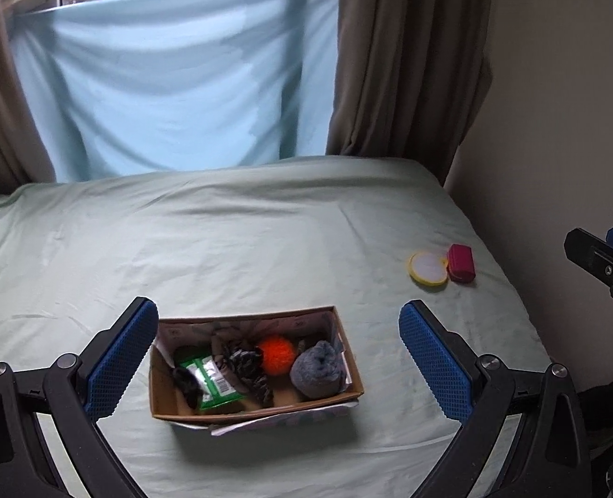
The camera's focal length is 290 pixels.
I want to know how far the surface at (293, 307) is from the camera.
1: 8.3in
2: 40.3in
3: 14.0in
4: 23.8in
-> 4
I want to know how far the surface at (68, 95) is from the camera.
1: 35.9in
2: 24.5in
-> 2
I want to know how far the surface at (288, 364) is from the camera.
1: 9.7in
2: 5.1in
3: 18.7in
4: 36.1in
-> 3
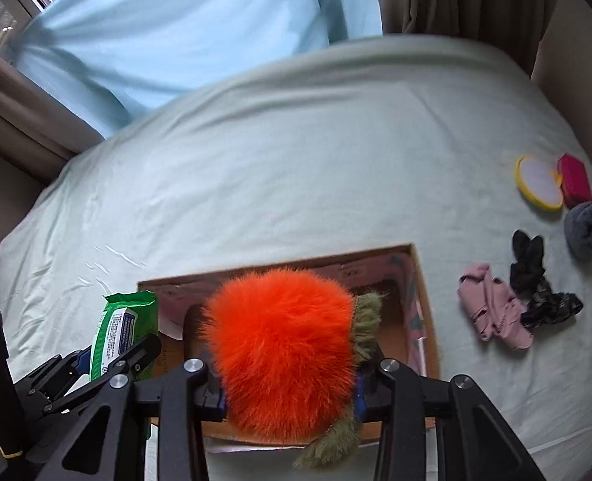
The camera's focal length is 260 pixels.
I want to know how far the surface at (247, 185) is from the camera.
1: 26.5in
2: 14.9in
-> 2
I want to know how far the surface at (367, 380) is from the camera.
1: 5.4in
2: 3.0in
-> 2
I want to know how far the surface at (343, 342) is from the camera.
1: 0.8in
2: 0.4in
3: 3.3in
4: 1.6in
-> 3
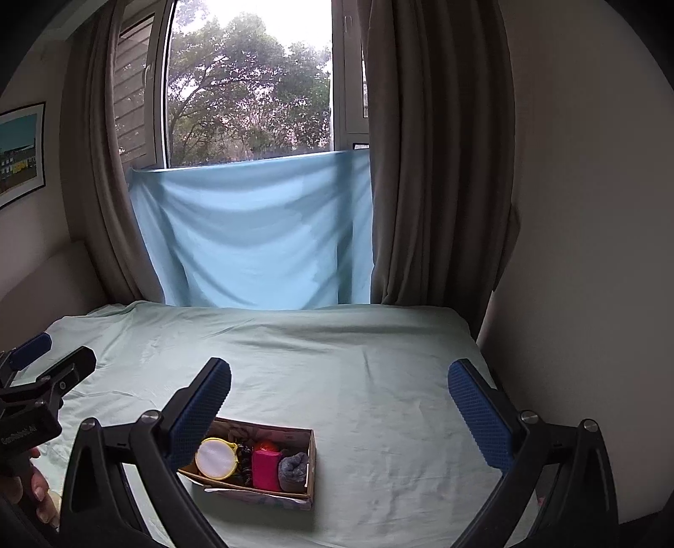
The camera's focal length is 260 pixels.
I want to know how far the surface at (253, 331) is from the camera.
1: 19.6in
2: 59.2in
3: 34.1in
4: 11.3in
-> 3
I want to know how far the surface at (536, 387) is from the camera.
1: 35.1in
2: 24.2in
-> 2
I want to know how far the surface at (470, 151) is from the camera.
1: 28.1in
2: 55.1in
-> 1
